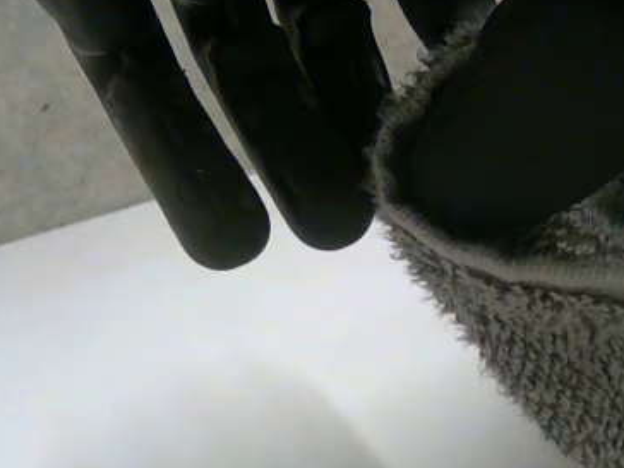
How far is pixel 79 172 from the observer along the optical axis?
61.1 centimetres

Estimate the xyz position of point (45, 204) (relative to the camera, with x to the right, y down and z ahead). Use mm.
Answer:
(-224, -24, 608)

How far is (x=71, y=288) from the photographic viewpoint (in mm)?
492

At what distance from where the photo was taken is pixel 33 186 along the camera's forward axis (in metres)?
0.60

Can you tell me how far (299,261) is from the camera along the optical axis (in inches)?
18.05

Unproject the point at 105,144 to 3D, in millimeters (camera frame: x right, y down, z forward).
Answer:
(-175, -76, 612)

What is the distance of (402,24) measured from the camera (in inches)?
26.79

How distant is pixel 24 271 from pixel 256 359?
25.8 cm

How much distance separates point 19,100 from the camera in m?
0.58

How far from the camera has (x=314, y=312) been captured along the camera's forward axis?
39.2 cm

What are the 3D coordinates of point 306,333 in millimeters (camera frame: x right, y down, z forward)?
(-2, 55, 372)

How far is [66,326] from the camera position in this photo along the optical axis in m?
0.44

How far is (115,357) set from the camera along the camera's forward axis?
1.277 ft
